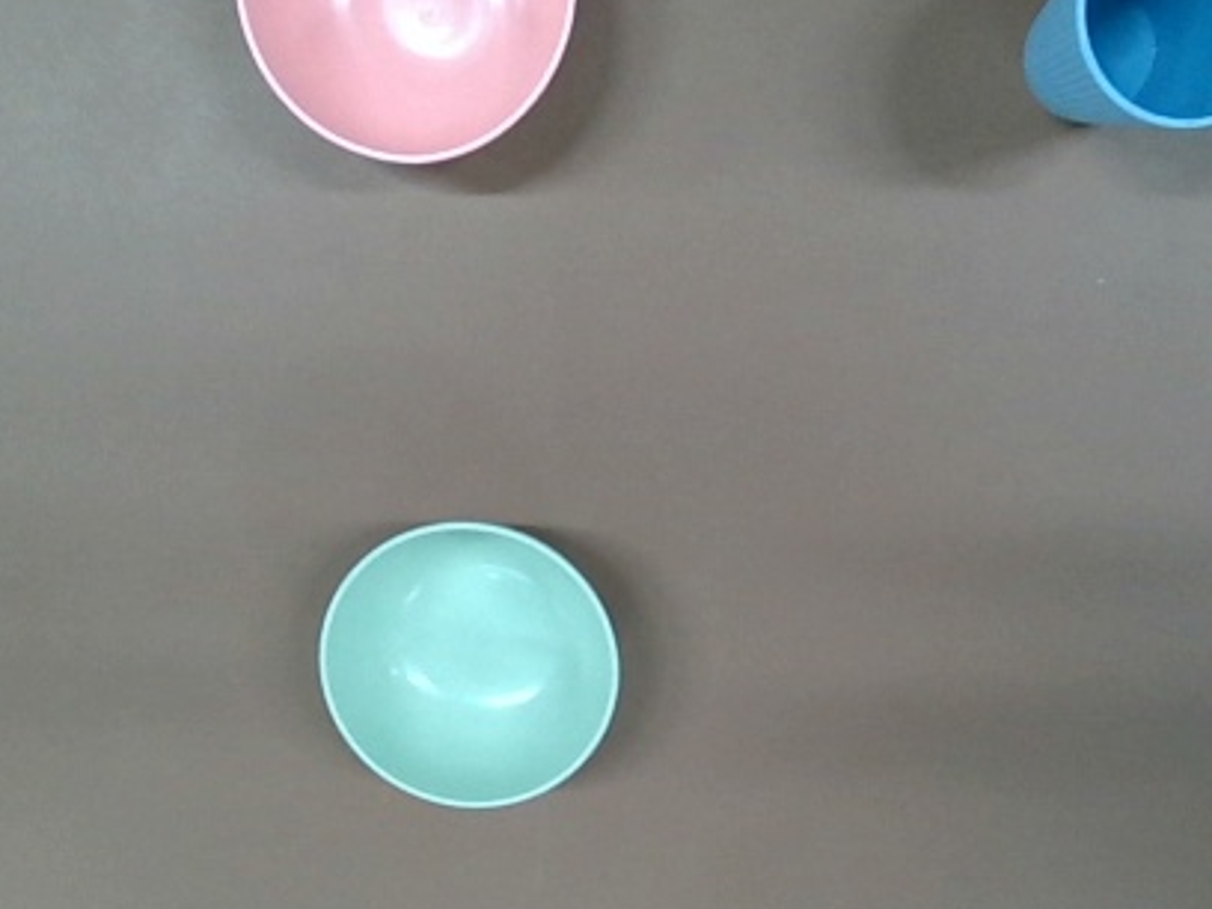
Operator: Is the blue cup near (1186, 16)'s pixel x-coordinate greater than half the image width? Format: JSON
Robot: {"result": "yes"}
Operator: Suppose a toy car drives from the blue cup straight to the photo's left side. Does it have to cross the middle of the photo? Format: JSON
Robot: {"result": "yes"}
